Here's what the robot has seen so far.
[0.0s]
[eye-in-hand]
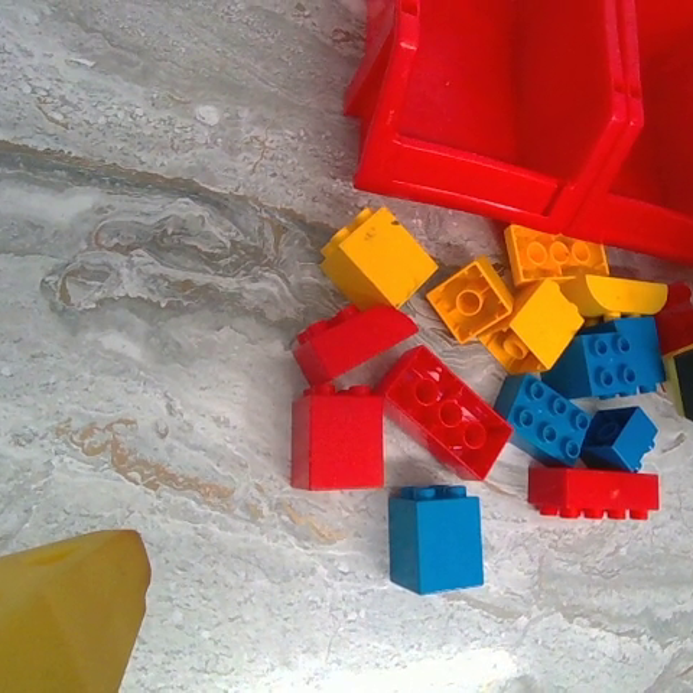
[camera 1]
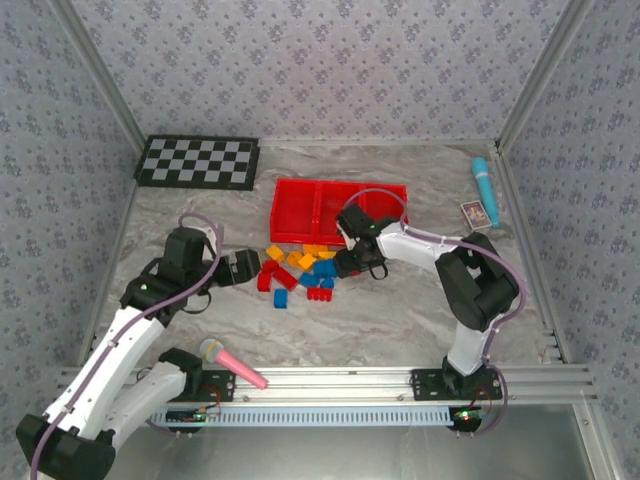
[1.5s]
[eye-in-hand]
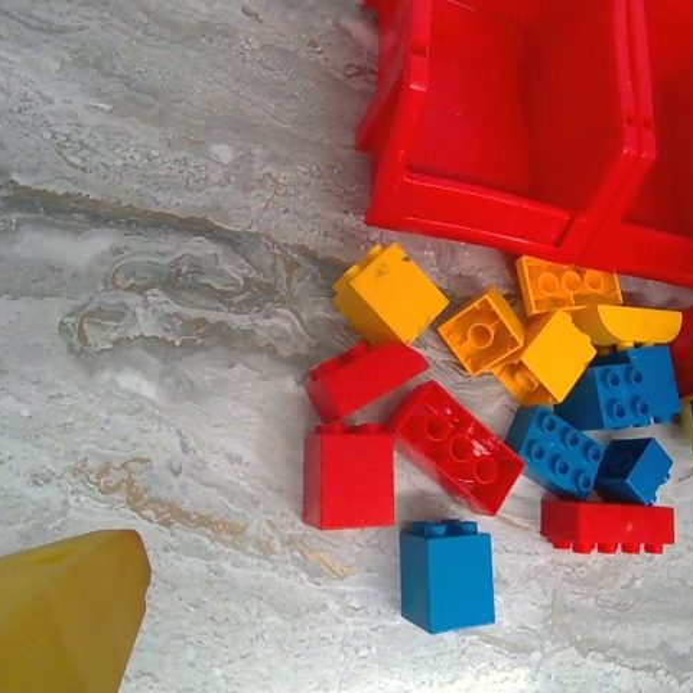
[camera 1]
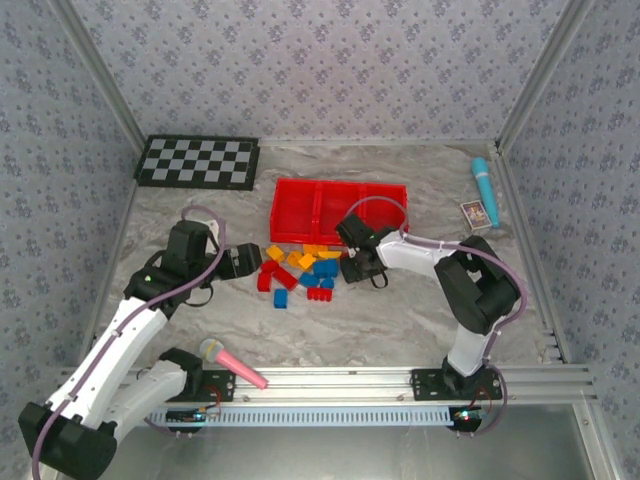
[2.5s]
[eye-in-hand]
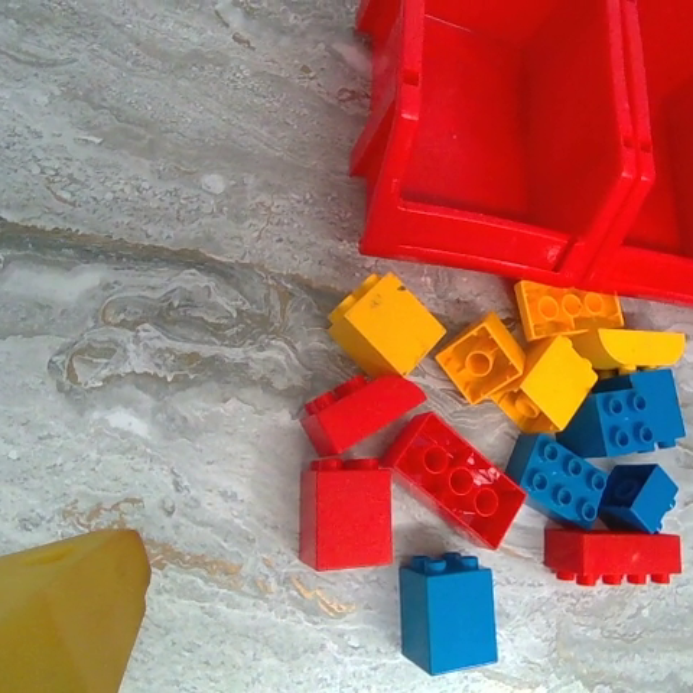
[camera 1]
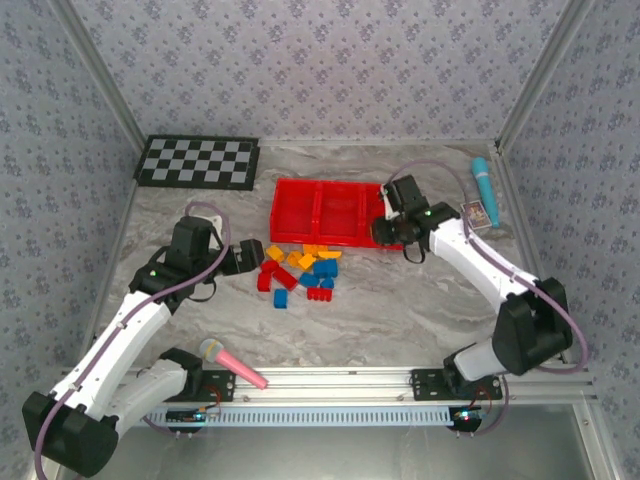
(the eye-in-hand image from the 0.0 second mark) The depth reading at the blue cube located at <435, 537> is 0.242 m.
